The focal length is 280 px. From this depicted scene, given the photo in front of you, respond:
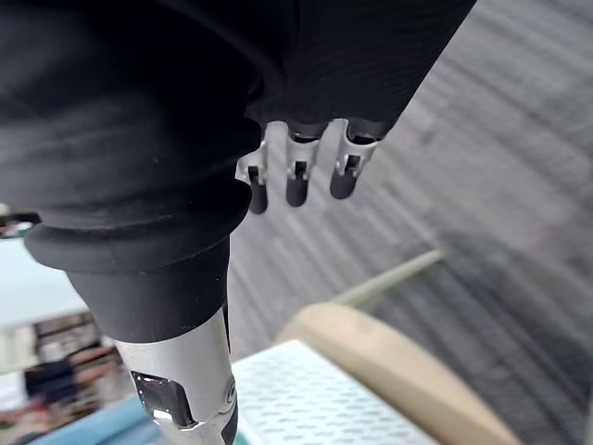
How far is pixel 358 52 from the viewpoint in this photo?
0.051 meters

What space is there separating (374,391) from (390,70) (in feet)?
1.035

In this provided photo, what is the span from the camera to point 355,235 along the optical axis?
2.643 feet

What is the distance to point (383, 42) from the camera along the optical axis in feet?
0.160

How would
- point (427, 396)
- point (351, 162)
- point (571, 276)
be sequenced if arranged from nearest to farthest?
point (351, 162) < point (427, 396) < point (571, 276)

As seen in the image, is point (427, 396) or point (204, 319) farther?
point (427, 396)

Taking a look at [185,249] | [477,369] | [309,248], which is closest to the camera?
[185,249]

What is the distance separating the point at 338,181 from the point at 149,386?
0.141 meters

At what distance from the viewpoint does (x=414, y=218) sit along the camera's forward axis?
669mm

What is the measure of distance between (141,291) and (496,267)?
675 millimetres

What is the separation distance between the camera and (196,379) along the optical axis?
0.071 meters

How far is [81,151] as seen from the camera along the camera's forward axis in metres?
0.037

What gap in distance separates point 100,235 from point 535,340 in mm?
724

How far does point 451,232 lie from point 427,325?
0.237 metres

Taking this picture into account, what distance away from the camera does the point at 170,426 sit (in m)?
0.073

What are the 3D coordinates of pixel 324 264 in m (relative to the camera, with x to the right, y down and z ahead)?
(0.119, 0.101, 0.913)

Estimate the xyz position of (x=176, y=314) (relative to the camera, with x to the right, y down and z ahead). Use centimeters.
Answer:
(-2.5, 1.8, 6.2)

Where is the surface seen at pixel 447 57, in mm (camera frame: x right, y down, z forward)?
(330, -364, 574)

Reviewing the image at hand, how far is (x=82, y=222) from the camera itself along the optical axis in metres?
0.045

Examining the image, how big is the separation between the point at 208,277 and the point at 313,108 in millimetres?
47

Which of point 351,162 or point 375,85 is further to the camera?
point 351,162

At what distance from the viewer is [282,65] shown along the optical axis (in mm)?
50

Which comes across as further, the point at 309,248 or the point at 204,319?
the point at 309,248
